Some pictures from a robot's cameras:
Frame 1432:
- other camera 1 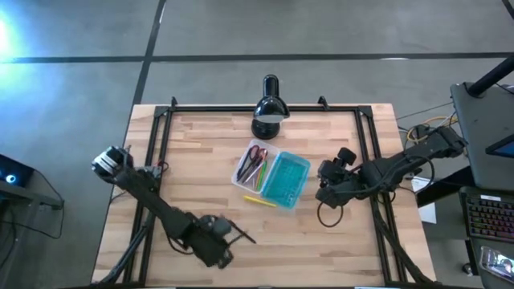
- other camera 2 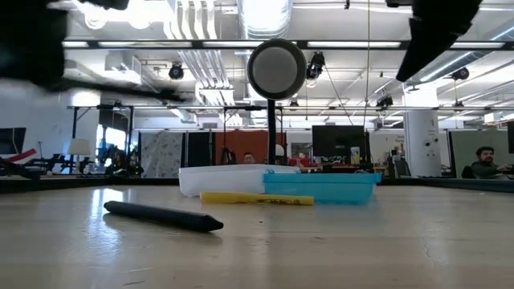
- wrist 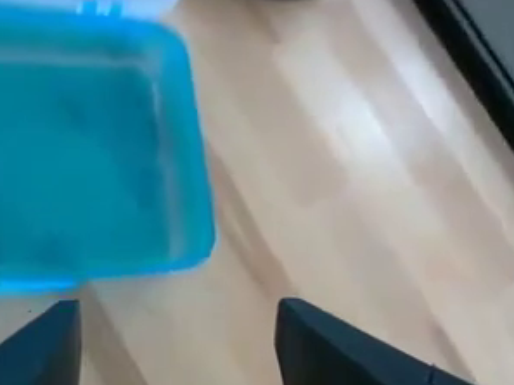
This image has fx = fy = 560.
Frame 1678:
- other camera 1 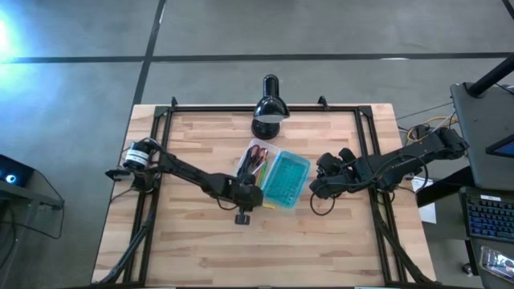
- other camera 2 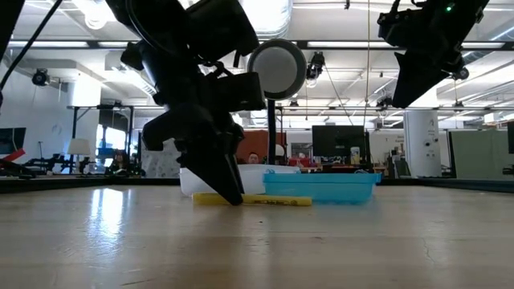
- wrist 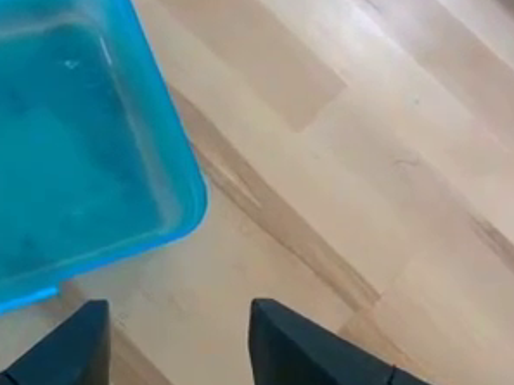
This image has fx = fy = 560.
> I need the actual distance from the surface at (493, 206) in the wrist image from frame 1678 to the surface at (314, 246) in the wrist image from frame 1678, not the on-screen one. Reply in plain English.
The Euclidean distance from the surface at (493, 206) in the wrist image from frame 1678 to the surface at (314, 246) in the wrist image from frame 1678 measures 4.2 in.
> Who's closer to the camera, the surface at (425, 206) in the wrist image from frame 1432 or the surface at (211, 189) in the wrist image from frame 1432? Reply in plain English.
Comparing how far the surface at (425, 206) in the wrist image from frame 1432 and the surface at (211, 189) in the wrist image from frame 1432 are from the camera, the nearer is the surface at (211, 189) in the wrist image from frame 1432.
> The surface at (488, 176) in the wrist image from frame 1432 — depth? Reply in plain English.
In camera coordinates, the surface at (488, 176) in the wrist image from frame 1432 has a depth of 16.8 in.
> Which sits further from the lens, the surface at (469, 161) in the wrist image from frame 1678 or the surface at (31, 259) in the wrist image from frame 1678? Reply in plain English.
Between the surface at (31, 259) in the wrist image from frame 1678 and the surface at (469, 161) in the wrist image from frame 1678, the one lying at greater depth is the surface at (469, 161) in the wrist image from frame 1678.
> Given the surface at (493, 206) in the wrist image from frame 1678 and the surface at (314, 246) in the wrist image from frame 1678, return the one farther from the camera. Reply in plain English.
Of the pair the surface at (493, 206) in the wrist image from frame 1678 and the surface at (314, 246) in the wrist image from frame 1678, the one farther out is the surface at (493, 206) in the wrist image from frame 1678.
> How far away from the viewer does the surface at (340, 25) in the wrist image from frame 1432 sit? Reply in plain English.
The picture puts the surface at (340, 25) in the wrist image from frame 1432 at a depth of 16.2 in.
